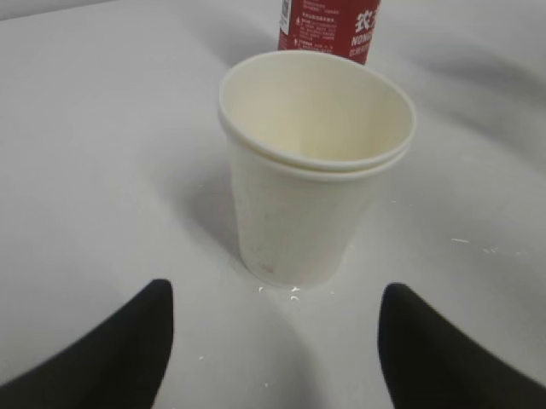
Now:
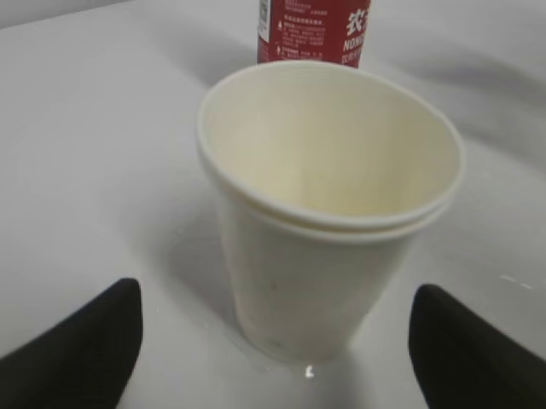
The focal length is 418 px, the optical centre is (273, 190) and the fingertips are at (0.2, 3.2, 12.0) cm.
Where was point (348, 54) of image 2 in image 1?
[356, 49]
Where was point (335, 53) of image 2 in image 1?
[344, 47]
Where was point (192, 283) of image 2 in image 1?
[206, 225]
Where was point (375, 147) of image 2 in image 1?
[358, 122]
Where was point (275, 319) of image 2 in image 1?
[269, 247]
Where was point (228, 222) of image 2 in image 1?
[238, 167]
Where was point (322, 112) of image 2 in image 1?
[319, 92]
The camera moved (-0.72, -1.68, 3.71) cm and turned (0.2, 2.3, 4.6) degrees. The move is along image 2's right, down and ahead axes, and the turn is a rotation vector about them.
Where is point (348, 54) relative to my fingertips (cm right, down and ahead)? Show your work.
Match in image 1: (356, 49)
Lens distortion: small
Corrected for the turn = (356, 49) rotated by (-0.2, -2.3, -4.6) degrees = (327, 46)
Disparity in x = 327 - 348 = -21 px
Pixels from centre = 327 - 273 = 54 px
Depth = (focal length * move right - pixels from centre * move ahead) / disparity = (418 * (-0.72) - 54 * 3.71) / (-21) = (-300.96 - 200.34) / (-21) = -501.3 / (-21) = 23.9 cm
Right of the camera = (x - centre x) * depth / focal length = (348 - 273) * 23.9 / 418 = 4.3 cm
Down from the camera = (y - centre y) * depth / focal length = (54 - 190) * 23.9 / 418 = -7.8 cm
Offset = (right, down, depth) - fingertips = (4.3, -7.8, 23.9) - (0.2, 3.2, 12.0) = (4.1, -11.0, 11.9) cm
Between the fingers? no
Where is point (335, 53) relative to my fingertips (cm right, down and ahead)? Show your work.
Match in image 1: (344, 47)
Lens distortion: small
Corrected for the turn = (344, 47) rotated by (-0.2, -2.3, -4.6) degrees = (315, 45)
Disparity in x = 315 - 335 = -20 px
Pixels from centre = 315 - 273 = 42 px
Depth = (focal length * move right - pixels from centre * move ahead) / disparity = (418 * (-0.72) - 42 * 3.71) / (-20) = (-300.96 - 155.82) / (-20) = -456.78 / (-20) = 22.8 cm
Right of the camera = (x - centre x) * depth / focal length = (335 - 273) * 22.8 / 418 = 3.4 cm
Down from the camera = (y - centre y) * depth / focal length = (53 - 190) * 22.8 / 418 = -7.5 cm
Offset = (right, down, depth) - fingertips = (3.4, -7.5, 22.8) - (0.2, 3.2, 12.0) = (3.2, -10.7, 10.8) cm
Between the fingers? no
